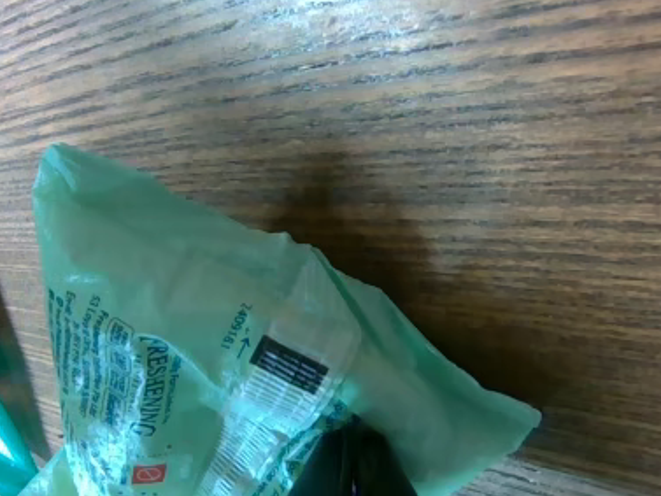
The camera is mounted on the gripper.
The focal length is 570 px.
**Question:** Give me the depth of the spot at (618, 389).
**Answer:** 3.0 inches

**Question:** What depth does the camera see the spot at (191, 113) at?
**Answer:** 4.2 inches

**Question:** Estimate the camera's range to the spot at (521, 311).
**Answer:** 3.2 inches

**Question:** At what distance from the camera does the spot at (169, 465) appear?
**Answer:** 3.7 inches

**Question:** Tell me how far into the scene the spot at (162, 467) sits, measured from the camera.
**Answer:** 3.7 inches

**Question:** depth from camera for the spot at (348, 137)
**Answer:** 3.5 inches

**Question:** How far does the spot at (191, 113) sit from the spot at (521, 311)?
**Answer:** 2.7 inches

